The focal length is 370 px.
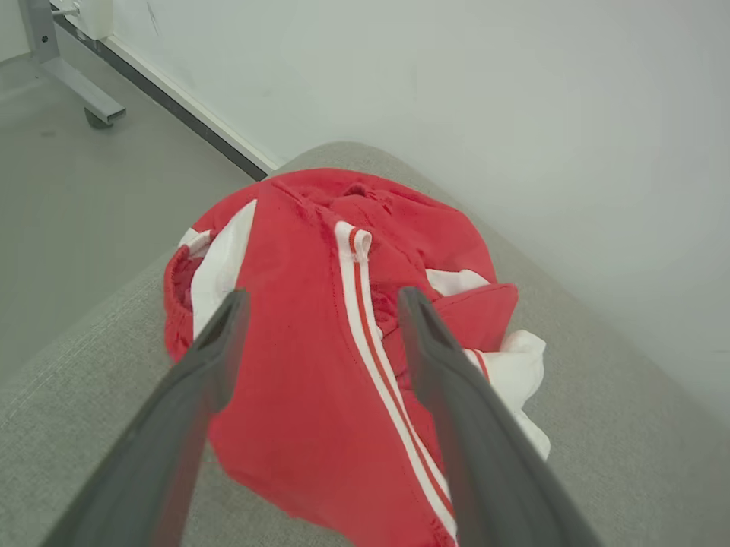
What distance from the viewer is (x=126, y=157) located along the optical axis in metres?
0.646

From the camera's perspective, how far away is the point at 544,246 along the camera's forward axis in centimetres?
57.1

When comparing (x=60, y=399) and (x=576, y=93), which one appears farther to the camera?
(x=576, y=93)

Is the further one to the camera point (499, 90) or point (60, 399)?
point (499, 90)

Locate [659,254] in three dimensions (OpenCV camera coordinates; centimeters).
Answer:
(38.6, -2.4, 52.0)

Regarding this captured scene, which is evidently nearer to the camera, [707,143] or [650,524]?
[650,524]

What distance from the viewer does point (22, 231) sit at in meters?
0.522

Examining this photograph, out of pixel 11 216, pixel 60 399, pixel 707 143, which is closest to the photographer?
pixel 60 399

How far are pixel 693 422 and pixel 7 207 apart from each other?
0.991 meters

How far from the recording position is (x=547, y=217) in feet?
1.783

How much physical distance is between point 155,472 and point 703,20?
0.550m

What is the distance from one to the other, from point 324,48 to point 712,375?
2.464 ft

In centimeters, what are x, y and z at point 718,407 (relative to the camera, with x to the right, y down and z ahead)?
(57.0, 21.7, 62.3)

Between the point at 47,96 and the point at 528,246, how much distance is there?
0.938m

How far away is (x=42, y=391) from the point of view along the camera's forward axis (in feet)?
0.642

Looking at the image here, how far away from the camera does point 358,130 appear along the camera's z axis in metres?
0.563

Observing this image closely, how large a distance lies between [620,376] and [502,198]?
0.269 m

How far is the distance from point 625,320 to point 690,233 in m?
0.160

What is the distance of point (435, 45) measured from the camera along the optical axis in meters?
0.464

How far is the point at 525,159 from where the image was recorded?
20.02 inches

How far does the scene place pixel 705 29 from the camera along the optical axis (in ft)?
1.238

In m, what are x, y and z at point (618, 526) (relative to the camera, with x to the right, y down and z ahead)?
(0.195, 0.195, 0.287)

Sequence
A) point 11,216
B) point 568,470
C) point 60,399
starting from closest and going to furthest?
point 60,399, point 568,470, point 11,216
